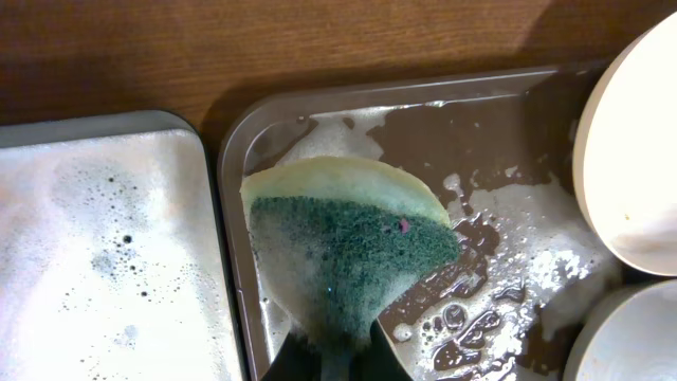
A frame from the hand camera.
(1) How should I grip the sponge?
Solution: Squeeze it gently but firmly, since it is soft and may be slippery with suds.
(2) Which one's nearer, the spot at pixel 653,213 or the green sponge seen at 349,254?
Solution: the green sponge seen at 349,254
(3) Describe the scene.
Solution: A gripper holds a two-tone sponge over a brown tray with soapy suds in it. A pale, speckled tray sits to the left, and two white round dishes are at the right. Everything is on a dark wooden surface.
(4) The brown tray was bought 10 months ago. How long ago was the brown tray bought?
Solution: The brown tray was bought 10 months ago.
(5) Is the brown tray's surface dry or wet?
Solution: It is wet, with soapy suds spread across it.
